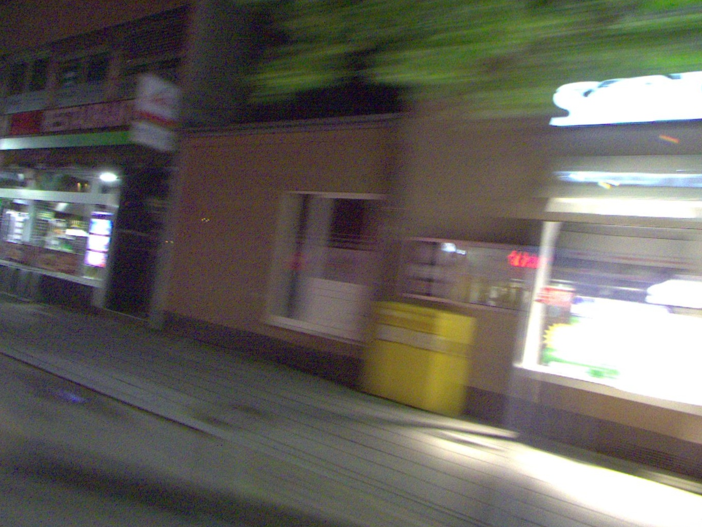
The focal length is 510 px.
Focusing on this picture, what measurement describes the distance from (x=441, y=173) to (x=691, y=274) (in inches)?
224

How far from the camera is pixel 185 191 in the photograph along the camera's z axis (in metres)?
10.0

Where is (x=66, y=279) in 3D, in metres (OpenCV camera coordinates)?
(-6.74, 0.37, 11.91)

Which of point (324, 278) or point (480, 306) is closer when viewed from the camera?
point (480, 306)

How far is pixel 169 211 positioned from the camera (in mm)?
9996

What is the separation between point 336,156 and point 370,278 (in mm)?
2019

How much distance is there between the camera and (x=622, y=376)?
17.2 ft

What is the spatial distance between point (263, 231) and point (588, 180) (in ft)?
17.0

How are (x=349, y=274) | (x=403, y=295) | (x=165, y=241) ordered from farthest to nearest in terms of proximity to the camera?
1. (x=165, y=241)
2. (x=349, y=274)
3. (x=403, y=295)

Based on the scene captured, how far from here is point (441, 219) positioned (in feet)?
22.6

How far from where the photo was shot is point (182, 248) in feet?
32.4

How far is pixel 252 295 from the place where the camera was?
28.6 feet

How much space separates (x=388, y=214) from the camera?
7.39 metres

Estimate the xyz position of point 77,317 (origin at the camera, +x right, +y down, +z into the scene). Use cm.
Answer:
(-548, 104, 1004)

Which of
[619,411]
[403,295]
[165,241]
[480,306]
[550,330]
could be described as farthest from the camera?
[165,241]

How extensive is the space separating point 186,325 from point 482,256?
581 centimetres

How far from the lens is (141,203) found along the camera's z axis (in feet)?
38.1

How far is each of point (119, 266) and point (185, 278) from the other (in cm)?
251

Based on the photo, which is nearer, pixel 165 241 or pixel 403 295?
pixel 403 295

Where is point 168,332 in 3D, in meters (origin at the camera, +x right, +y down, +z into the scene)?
(-3.55, 1.29, 9.76)

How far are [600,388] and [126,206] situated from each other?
9990 millimetres

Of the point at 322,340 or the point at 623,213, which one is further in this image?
the point at 322,340

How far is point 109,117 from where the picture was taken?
1135 cm
